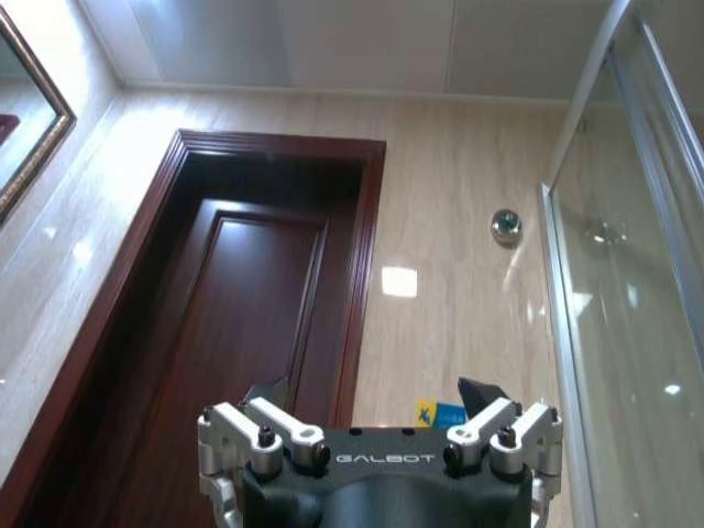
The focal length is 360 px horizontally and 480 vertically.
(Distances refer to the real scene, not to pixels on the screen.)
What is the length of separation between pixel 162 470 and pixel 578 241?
4.020 feet

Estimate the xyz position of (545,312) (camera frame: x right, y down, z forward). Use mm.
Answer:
(514, 93, 973)

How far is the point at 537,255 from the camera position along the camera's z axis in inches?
41.54

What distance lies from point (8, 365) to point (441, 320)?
4.214 feet

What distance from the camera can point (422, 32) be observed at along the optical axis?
1244 mm

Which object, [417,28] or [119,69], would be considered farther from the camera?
[119,69]

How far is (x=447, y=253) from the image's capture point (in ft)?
3.55

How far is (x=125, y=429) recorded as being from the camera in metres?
1.03

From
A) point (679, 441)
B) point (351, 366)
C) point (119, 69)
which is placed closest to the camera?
point (679, 441)

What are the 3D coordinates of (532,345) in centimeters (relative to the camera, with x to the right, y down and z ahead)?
(46.1, 15.4, 93.4)

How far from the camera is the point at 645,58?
0.72 m

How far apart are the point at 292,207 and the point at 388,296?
0.52 metres

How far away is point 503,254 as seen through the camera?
3.491 ft

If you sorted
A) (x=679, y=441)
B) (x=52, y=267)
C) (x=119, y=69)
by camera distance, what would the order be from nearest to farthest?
1. (x=679, y=441)
2. (x=52, y=267)
3. (x=119, y=69)

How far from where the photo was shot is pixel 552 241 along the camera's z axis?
103.1cm

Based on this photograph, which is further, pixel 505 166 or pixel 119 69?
pixel 119 69

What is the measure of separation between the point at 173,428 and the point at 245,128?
2.853ft

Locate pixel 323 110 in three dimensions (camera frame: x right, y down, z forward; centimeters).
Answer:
(-13.3, -47.0, 142.1)

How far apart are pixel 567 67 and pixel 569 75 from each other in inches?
0.97

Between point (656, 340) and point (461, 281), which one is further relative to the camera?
point (461, 281)

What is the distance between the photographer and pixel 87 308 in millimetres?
1123

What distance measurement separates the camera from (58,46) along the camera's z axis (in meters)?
1.37

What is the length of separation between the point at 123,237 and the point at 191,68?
2.047ft
